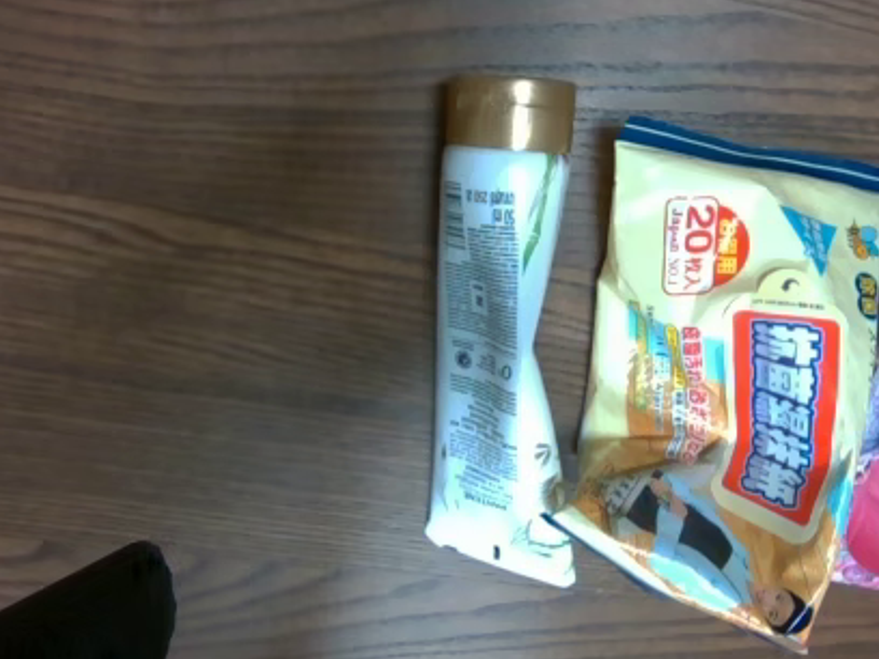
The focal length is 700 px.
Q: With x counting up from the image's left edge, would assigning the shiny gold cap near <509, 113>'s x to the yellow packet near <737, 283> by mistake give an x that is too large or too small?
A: too small
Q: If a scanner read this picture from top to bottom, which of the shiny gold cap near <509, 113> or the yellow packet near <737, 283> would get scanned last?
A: the yellow packet
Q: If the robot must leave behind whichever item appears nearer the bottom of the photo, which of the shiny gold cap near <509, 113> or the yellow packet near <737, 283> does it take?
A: the shiny gold cap
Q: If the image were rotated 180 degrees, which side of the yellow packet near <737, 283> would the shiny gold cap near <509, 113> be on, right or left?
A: right
